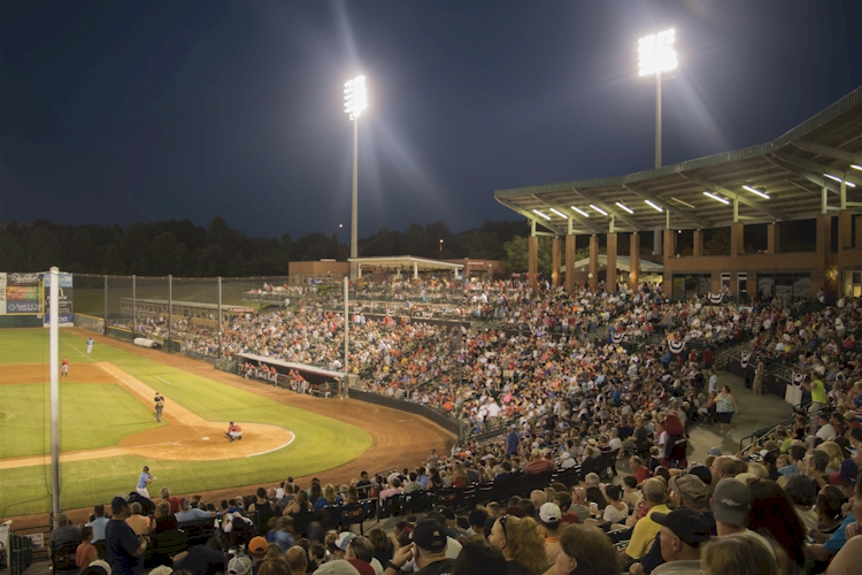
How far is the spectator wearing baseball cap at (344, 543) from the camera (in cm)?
691.0
